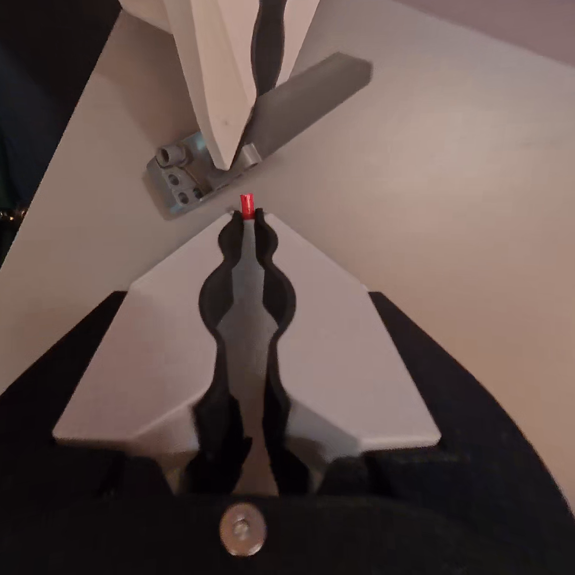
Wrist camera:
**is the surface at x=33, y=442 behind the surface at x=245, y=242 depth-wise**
No.

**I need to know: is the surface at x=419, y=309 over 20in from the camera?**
No.

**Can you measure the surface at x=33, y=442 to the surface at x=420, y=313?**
Around 5.8in.

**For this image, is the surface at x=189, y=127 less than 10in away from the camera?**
Yes.

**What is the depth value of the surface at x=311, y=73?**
4.7in from the camera.

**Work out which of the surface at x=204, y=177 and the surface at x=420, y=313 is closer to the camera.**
the surface at x=204, y=177

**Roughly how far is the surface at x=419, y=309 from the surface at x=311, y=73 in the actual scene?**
That's roughly 4.0in.

